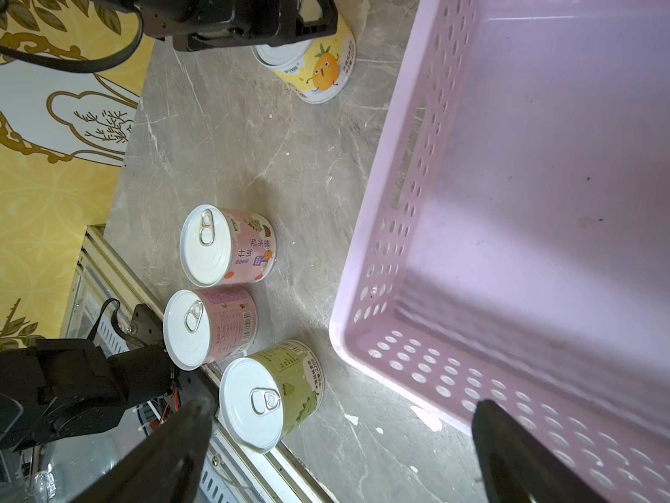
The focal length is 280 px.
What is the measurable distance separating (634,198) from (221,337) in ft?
1.10

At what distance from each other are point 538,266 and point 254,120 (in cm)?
31.1

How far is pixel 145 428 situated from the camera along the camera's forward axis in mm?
396

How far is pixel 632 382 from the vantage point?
0.575 ft

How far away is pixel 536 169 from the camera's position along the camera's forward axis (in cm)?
20.1

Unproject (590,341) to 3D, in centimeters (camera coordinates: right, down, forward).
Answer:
(16.8, 5.5, 18.5)

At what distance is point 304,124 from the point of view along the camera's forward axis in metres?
0.30

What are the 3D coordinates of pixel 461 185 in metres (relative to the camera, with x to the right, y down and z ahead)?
(0.100, -0.048, 0.224)

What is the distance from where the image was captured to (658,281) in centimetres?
17.1

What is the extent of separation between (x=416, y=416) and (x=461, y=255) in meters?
0.13

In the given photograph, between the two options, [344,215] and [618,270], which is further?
[344,215]

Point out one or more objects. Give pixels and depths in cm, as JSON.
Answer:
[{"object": "lavender basket", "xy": [360, 261], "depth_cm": 17.7}]

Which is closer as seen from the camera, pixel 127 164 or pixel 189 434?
pixel 189 434

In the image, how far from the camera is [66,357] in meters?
0.28

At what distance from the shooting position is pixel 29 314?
1.683ft

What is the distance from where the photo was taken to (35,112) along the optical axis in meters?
0.40

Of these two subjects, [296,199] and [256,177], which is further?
[256,177]

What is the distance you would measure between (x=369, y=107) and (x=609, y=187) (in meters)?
0.19
